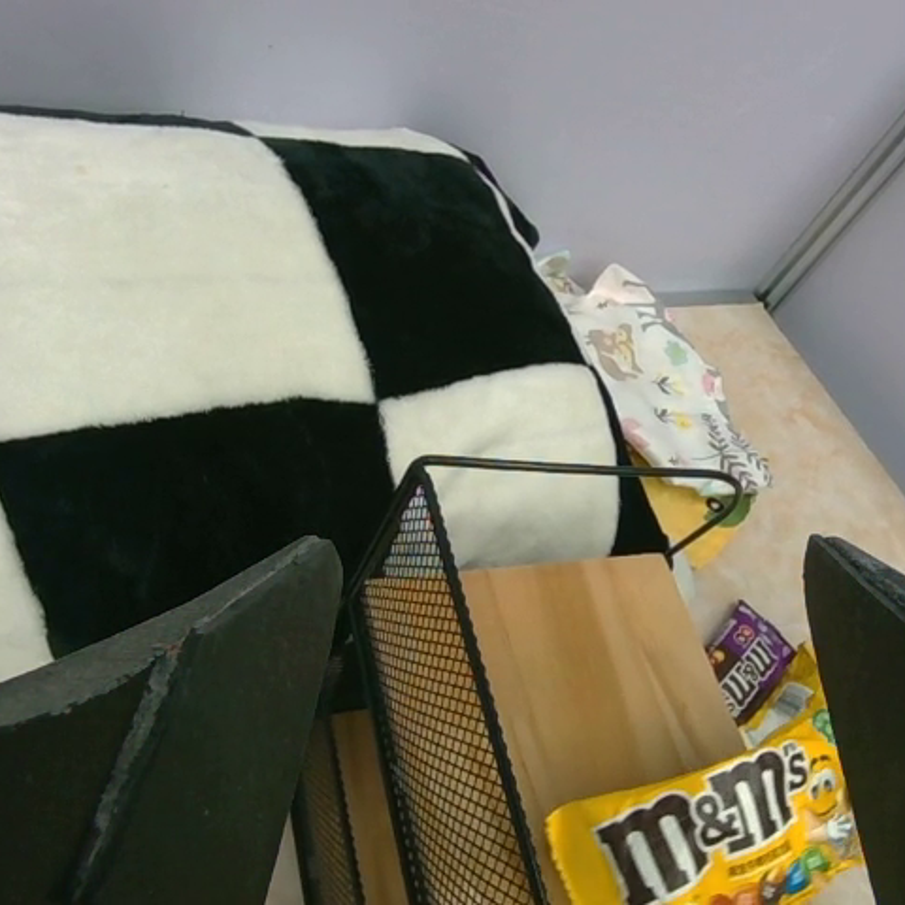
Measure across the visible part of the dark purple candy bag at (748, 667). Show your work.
Real size ≈ 5.3 cm
Endpoints: (715, 640), (773, 689)
Size in the image = √((773 − 715)² + (689 − 640)²) = 76 px
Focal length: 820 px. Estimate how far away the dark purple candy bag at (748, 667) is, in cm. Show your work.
Depth = focal length × real size ÷ size in the image = 820 × 5.3 ÷ 76 = 57.2 cm
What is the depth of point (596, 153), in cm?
67.6
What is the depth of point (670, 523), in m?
0.65
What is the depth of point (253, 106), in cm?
50.0
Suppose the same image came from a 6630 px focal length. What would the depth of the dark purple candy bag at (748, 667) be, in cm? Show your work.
Depth = focal length × real size ÷ size in the image = 6630 × 5.3 ÷ 76 = 462.4 cm
